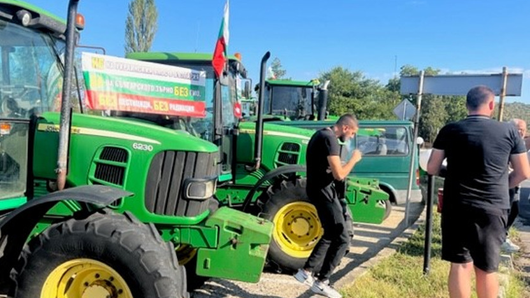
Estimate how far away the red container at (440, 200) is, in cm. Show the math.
Edges: (440, 187), (439, 213)
True size: about 26.4 cm
Size in pixels = sqrt((440 - 439)^2 + (213 - 187)^2) = 26 px
Focal length: about 490 px
Distance = focal length * true size / size in pixels = 490 * 26.4 / 26 = 497.5 cm
